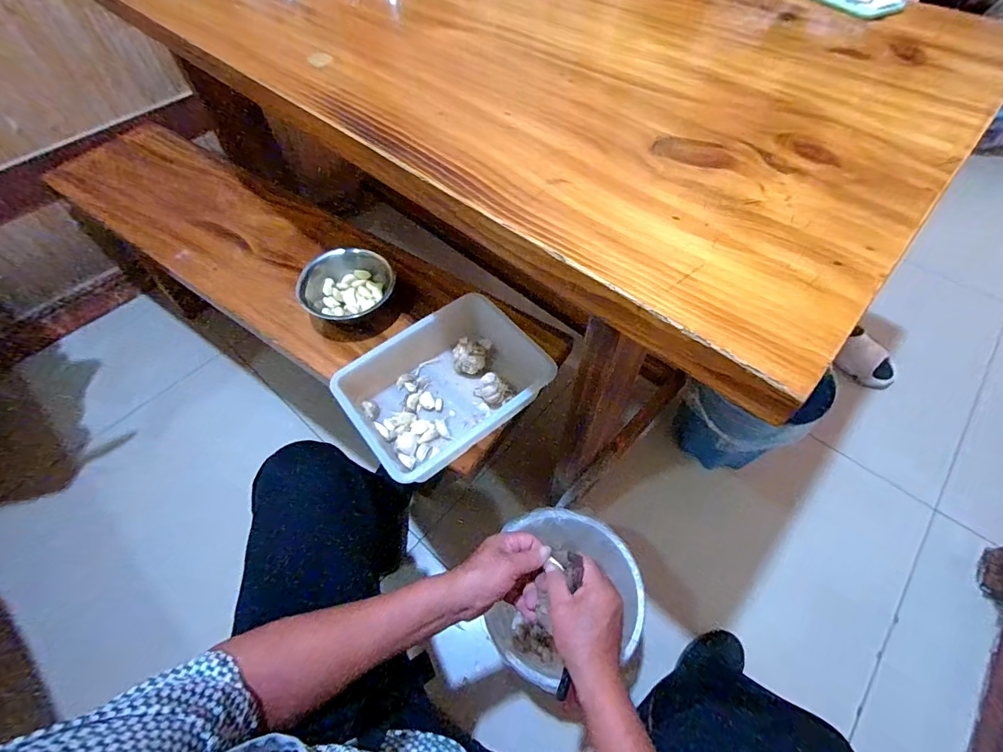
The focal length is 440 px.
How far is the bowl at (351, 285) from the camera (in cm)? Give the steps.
Opposite edges: (295, 285), (395, 285)
Real size ≈ 17.0 cm
Size in pixels = 395 − 295 = 100 px
Distance = focal length × real size ÷ size in pixels = 440 × 17.0 ÷ 100 = 74.8 cm
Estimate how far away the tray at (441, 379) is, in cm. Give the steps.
Opposite edges: (363, 439), (520, 328)
Real size ≈ 28.2 cm
Size in pixels = √((520 − 363)² + (439 − 328)²) = 192 px
Distance = focal length × real size ÷ size in pixels = 440 × 28.2 ÷ 192 = 64.6 cm
